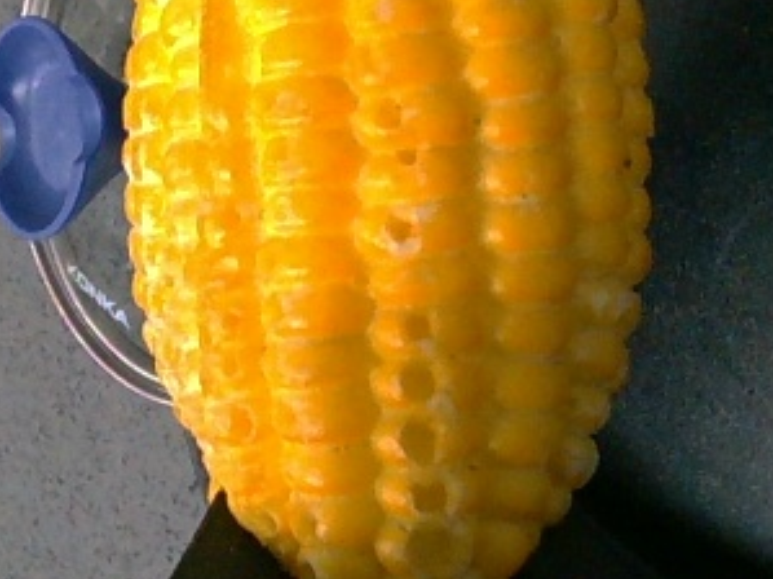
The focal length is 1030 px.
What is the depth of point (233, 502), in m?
0.08
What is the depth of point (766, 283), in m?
0.19
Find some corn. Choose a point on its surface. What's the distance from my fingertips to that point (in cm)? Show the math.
Where the fingertips would meet: pixel (343, 445), depth: about 10.0 cm
Corn: pixel (391, 112), depth: about 7.4 cm
Forward = object depth - fingertip depth = 7.4 - 10.0 = -2.6 cm
Right of the fingertips: about 0.1 cm
Down from the fingertips: about -3.0 cm
Total distance = sqrt(forward^2 + right^2 + down^2) = sqrt((-2.6)^2 + 0.1^2 + (-3.0)^2) = 4.0 cm
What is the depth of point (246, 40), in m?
0.08
